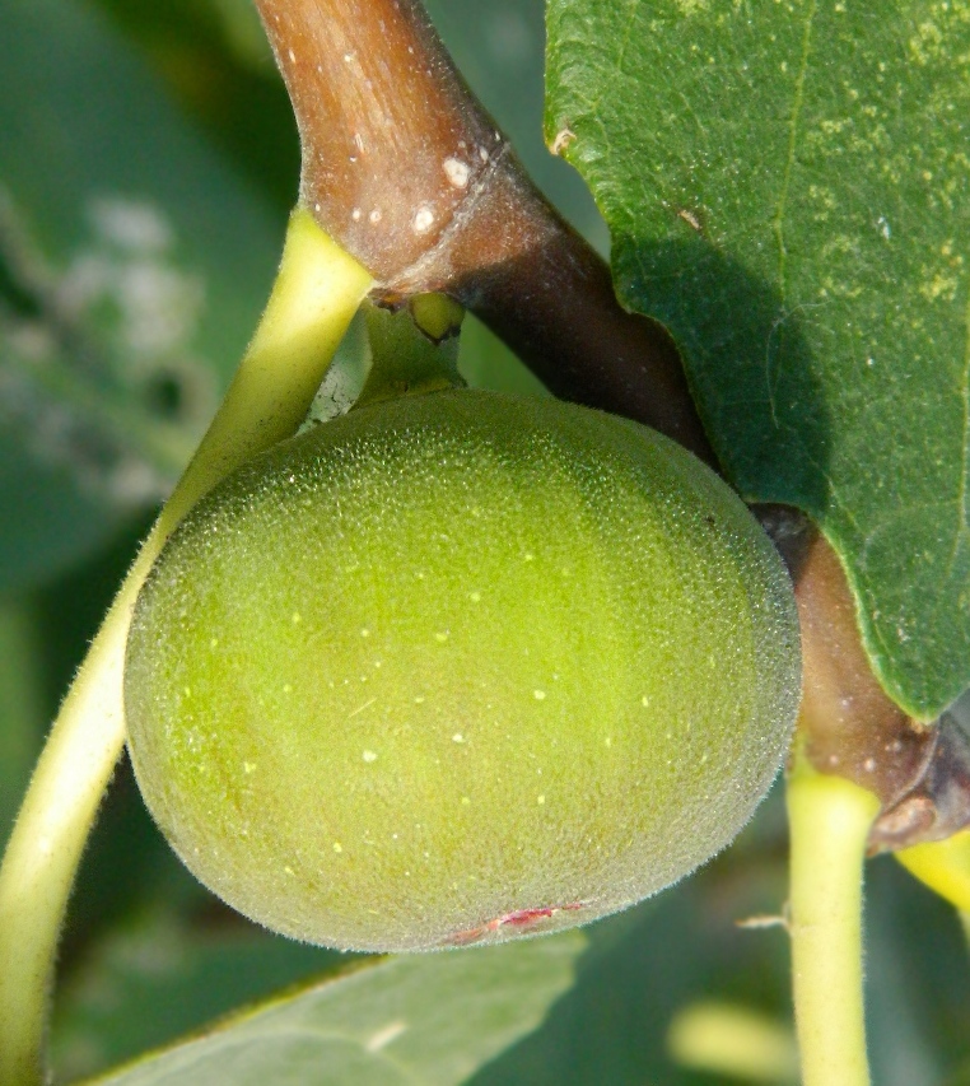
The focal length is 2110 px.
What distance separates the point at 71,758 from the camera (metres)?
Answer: Around 0.143 m.
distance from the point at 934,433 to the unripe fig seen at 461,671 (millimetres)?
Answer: Around 41 mm.
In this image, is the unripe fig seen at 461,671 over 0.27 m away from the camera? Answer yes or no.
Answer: No.
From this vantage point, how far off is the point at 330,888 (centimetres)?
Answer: Around 13.3 cm.
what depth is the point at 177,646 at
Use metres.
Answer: Around 0.133 m.
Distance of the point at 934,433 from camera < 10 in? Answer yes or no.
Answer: Yes.
